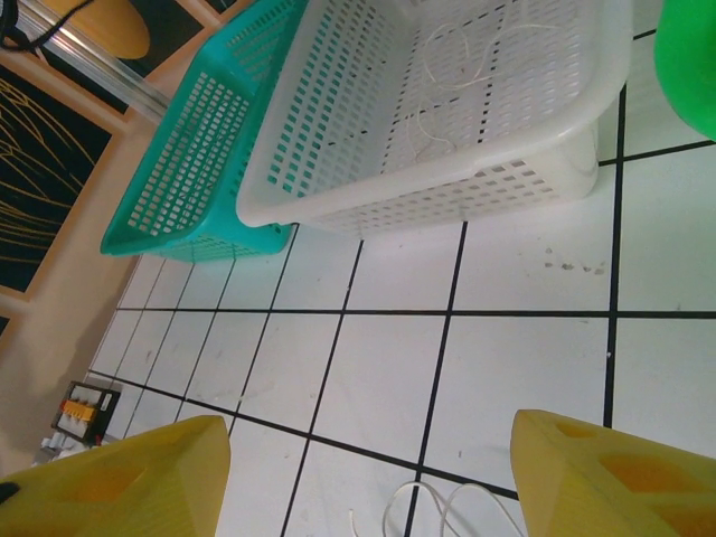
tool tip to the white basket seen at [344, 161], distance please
about 330 millimetres
